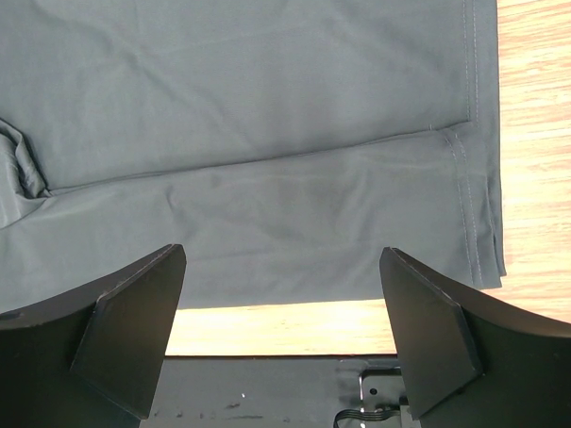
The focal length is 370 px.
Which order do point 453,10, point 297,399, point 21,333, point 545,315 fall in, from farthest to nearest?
1. point 297,399
2. point 545,315
3. point 453,10
4. point 21,333

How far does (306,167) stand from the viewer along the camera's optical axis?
29.2 centimetres

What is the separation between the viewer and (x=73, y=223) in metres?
0.35

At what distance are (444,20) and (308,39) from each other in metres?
0.10

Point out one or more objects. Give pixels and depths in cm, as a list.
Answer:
- grey t-shirt (266, 108): 29.0 cm

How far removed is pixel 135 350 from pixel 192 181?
221 mm

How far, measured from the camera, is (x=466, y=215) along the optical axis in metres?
0.27

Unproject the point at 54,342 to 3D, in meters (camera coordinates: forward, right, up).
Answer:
(0.069, -0.044, -0.024)

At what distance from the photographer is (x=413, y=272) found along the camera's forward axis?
0.373ft

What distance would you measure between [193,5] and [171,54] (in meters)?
0.04

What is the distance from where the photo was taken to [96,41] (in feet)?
1.01

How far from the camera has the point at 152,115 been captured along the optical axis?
30.9 cm

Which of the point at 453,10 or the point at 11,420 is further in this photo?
the point at 453,10

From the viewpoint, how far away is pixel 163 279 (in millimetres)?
128

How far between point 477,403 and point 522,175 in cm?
23.8

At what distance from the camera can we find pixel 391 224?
287mm

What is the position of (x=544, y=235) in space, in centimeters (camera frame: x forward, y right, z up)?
(26.7, 18.9, -1.6)

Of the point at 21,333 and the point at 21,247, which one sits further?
the point at 21,247
